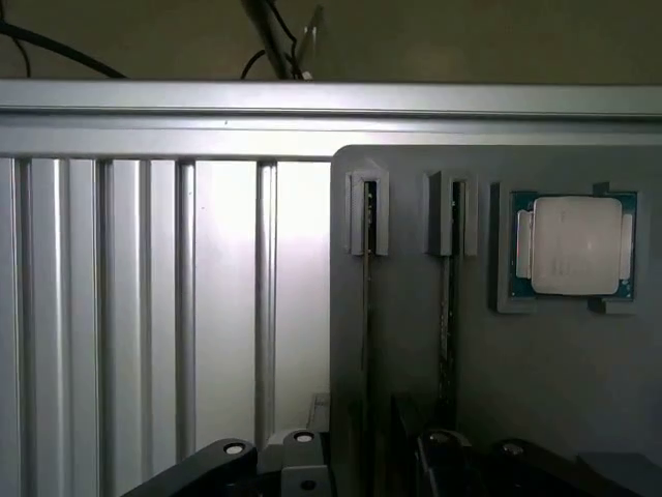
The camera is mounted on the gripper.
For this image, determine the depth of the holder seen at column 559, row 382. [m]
Its depth is about 0.188 metres.
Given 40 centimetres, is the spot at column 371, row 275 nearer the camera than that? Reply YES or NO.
YES.
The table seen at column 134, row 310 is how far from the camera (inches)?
7.9 inches, roughly.
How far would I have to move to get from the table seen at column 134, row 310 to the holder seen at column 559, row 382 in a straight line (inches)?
I get 8.1 inches.
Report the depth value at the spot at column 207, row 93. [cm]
It's roughly 19.4 centimetres from the lens.
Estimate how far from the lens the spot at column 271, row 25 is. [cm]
Estimated at 42.9 centimetres.
